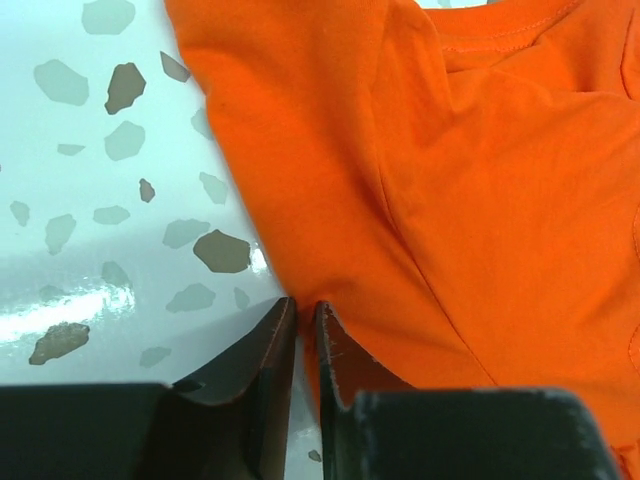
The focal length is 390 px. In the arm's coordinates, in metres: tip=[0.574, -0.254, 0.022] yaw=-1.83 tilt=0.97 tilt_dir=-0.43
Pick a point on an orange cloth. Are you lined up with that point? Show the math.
Orange cloth: at (434, 164)
Spot straight below the gripper: (303, 307)
Offset right in the picture ~ 0.054 m
Offset up in the picture ~ 0.058 m
Picture right, in the arm's axes = (cos(yaw), sin(yaw)) = (cos(-1.83), sin(-1.83)) = (-0.256, -0.967)
Picture up, in the arm's axes = (-sin(yaw), cos(yaw)) = (0.967, -0.256)
Move = offset right * picture right + offset up * picture up = 0.054 * (-0.256, -0.967) + 0.058 * (0.967, -0.256) = (0.042, -0.067) m
Goal = tip + move = (0.574, -0.254) + (0.042, -0.067) = (0.616, -0.321) m
Length of the move = sqrt(0.042**2 + (-0.067)**2) = 0.079 m
Lined up (within 0.02 m)? 0.079 >= 0.02, so no
